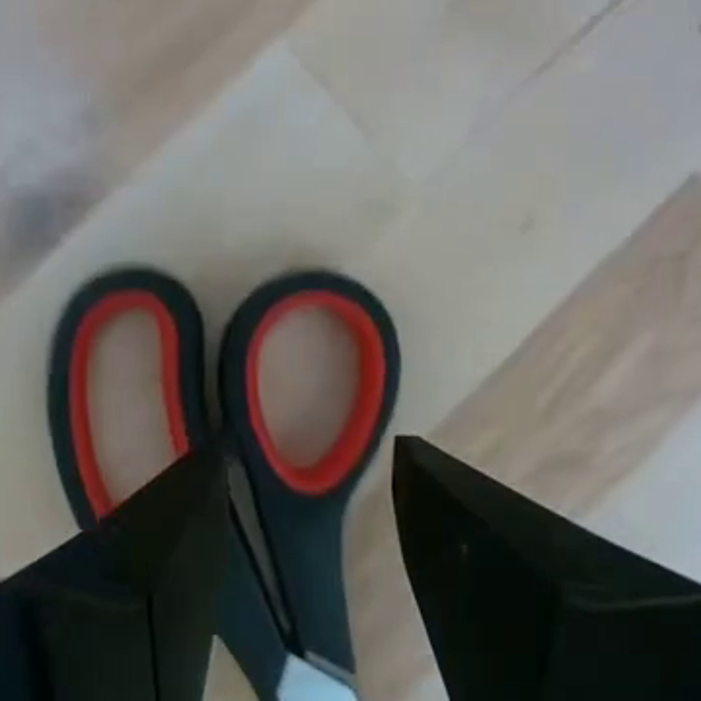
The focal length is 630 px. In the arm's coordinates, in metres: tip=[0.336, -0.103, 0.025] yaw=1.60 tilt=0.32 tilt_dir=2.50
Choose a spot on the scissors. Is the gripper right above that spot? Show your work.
Scissors: at (283, 624)
Spot straight below the gripper: (279, 430)
Error right in the image ≈ 0.000 m
Error up in the image ≈ -0.043 m
Image right, in the arm's axes = (cos(yaw), sin(yaw)) = (cos(1.60), sin(1.60)) = (-0.029, 1.000)
Image up, in the arm's axes = (-sin(yaw), cos(yaw)) = (-1.000, -0.029)
Move = error right × image right + error up × image up = 0.000 × (-0.029, 1.000) + (-0.043) × (-1.000, -0.029) = (0.043, 0.001) m
New position = tip + move = (0.336, -0.103) + (0.043, 0.001) = (0.379, -0.102) m
Length of the move = √(0.043² + 0.001²) = 0.043 m
Lined up (within 0.02 m)? 0.043 ≥ 0.02, so no
